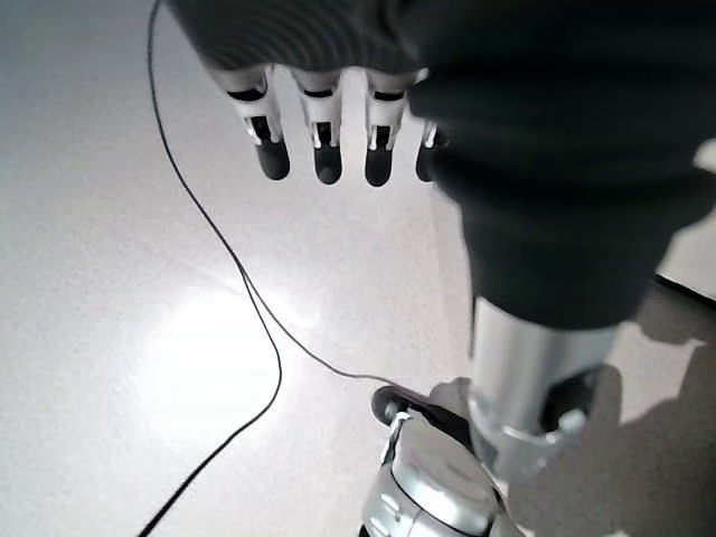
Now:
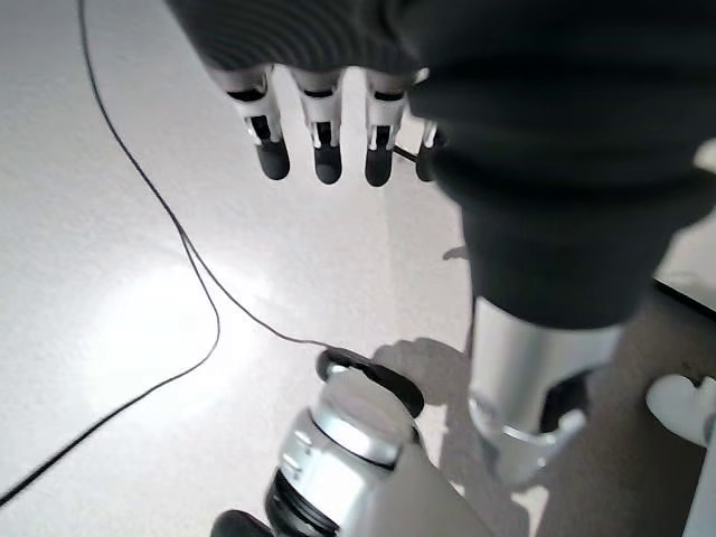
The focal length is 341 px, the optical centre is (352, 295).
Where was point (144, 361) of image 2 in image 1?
[209, 396]
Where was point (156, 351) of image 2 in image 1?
[219, 386]
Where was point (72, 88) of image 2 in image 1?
[145, 141]
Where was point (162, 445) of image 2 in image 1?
[225, 480]
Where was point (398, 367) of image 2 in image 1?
[457, 408]
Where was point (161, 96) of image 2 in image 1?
[223, 145]
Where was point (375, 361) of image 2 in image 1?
[432, 401]
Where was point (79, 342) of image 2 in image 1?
[151, 378]
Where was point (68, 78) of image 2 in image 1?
[142, 132]
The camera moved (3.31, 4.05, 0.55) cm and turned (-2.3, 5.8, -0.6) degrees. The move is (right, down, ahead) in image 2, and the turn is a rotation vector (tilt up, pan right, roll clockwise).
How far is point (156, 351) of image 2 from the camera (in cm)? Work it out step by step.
Same point in image 1: (219, 386)
Lens distortion: small
Corrected for the turn = (219, 386) rotated by (2.3, -5.8, 0.6) degrees = (178, 374)
Disparity in y = 374 − 351 = 23 px
Pixels from centre = 374 − 295 = 79 px
Depth = (focal length × move down − pixels from centre × move ahead) / disparity = (341 × 4.05 − 79 × 0.55) / 23 = (1381.05 − 43.45) / 23 = 1337.6 / 23 = 58.2 cm
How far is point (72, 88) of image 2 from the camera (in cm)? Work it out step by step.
Same point in image 1: (145, 141)
Lens distortion: small
Corrected for the turn = (145, 141) rotated by (2.3, -5.8, 0.6) degrees = (91, 110)
Disparity in y = 110 − 88 = 22 px
Pixels from centre = 110 − 295 = -185 px
Depth = (focal length × move down − pixels from centre × move ahead) / disparity = (341 × 4.05 − (-185) × 0.55) / 22 = (1381.05 − (-101.75)) / 22 = 1482.8 / 22 = 67.4 cm
